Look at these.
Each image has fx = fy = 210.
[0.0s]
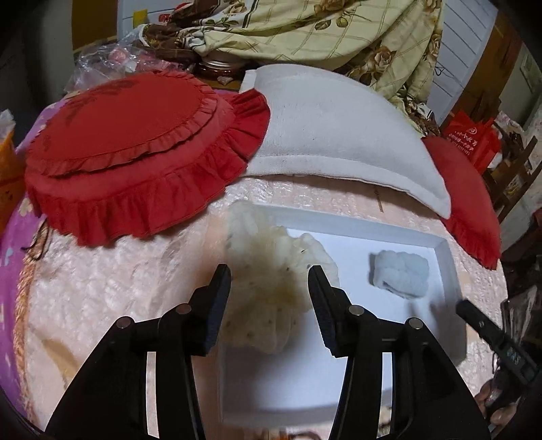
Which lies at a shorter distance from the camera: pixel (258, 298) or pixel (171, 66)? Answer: pixel (258, 298)
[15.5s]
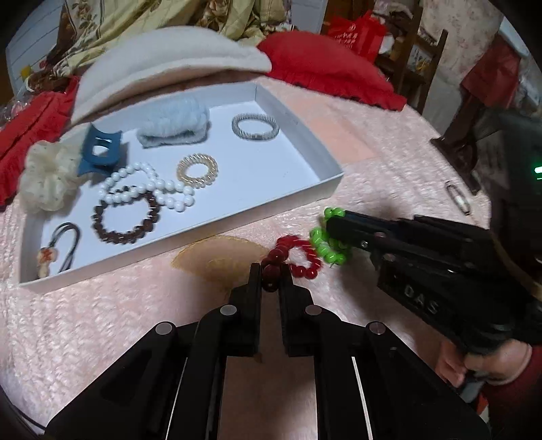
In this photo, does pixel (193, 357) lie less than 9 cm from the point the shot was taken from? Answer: yes
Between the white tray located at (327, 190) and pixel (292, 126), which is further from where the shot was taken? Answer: pixel (292, 126)
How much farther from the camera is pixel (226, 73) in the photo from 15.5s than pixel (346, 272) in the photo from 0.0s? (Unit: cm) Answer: 11.8 cm
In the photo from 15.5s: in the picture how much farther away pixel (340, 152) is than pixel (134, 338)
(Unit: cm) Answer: 12.7 cm
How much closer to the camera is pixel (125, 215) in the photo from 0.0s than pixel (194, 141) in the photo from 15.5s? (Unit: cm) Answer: 5.5 cm
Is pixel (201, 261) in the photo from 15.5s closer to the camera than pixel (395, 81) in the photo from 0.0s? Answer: yes
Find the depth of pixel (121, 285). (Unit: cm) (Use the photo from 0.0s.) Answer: 16.5 cm
